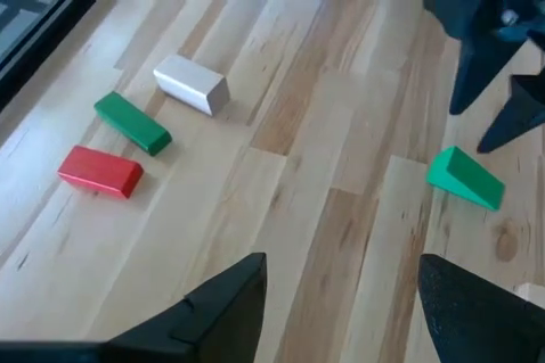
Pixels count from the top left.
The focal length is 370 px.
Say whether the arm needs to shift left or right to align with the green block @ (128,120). left
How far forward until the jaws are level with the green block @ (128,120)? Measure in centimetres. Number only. 24.2
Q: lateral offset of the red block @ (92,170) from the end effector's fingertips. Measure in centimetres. left by 19.7
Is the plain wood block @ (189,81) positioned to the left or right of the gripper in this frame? left
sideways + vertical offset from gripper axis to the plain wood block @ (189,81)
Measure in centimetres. left by 12.4, up by 5.0
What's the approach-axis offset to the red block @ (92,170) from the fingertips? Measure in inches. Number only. 8.0
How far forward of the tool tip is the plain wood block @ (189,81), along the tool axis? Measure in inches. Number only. 10.1
